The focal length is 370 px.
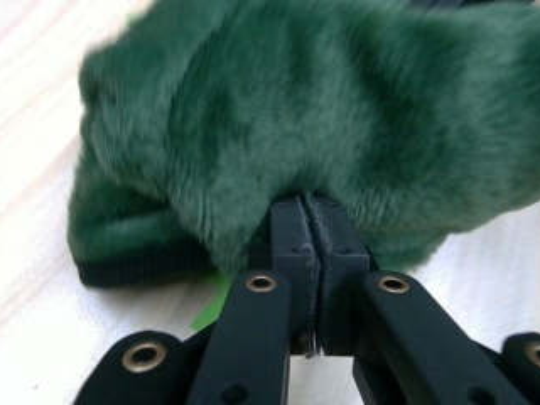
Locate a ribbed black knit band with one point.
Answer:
(135, 270)

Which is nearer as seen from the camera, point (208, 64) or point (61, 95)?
point (208, 64)

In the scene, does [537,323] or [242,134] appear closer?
[242,134]

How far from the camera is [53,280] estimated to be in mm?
118

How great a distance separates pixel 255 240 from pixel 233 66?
0.048 metres

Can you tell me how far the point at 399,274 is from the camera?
0.242 feet

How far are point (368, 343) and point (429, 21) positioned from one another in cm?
7.1

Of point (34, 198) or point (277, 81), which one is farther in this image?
point (34, 198)

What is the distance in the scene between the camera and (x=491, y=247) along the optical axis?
5.51 inches

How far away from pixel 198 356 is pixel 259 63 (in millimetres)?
76

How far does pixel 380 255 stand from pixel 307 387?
0.152ft

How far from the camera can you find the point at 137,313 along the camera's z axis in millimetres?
116

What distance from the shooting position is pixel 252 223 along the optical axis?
9.1 cm

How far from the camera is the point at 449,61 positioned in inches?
3.24

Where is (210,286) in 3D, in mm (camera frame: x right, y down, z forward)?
(-18, 26, 112)

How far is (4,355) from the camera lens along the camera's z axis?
106 mm

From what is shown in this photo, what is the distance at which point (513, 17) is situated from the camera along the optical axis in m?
0.082

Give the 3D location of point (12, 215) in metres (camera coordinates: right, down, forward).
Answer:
(-0.090, 0.004, 0.127)
